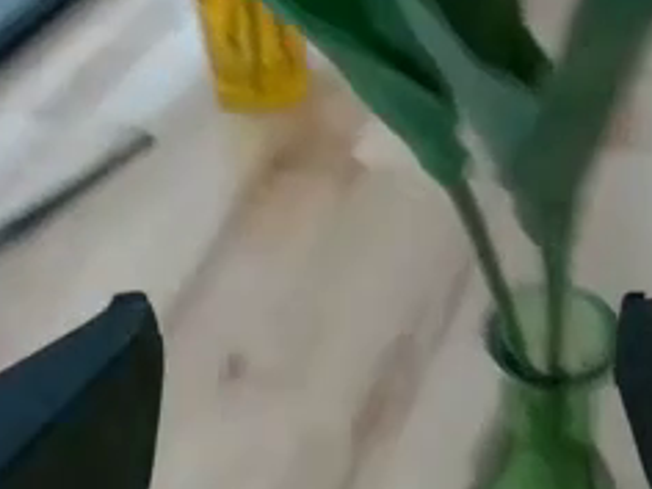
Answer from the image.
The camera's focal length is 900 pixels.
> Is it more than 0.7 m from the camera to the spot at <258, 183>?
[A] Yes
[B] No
[B] No
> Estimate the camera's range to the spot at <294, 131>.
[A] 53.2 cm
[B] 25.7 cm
[A] 53.2 cm
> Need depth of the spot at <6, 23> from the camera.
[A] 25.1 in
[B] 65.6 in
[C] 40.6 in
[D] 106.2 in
[A] 25.1 in
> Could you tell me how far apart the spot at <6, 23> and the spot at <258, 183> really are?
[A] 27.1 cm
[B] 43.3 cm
[A] 27.1 cm
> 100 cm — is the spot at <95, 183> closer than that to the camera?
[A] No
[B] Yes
[B] Yes
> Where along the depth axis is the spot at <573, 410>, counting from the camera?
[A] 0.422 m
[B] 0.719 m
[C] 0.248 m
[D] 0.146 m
[C] 0.248 m
